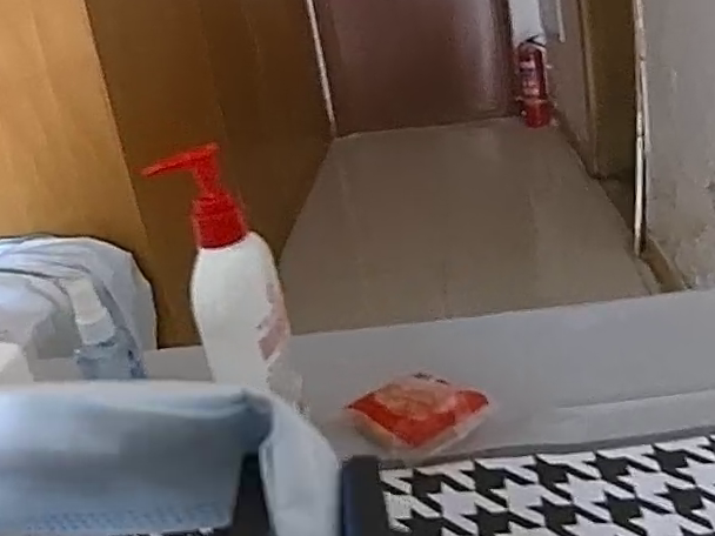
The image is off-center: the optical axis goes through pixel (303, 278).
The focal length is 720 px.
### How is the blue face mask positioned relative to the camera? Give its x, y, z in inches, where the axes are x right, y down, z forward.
(-1.5, 1.1, 4.6)

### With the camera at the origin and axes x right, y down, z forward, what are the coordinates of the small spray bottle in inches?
(-5.2, 1.0, 17.4)

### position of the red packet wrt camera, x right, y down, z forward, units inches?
(2.6, 2.8, 16.7)

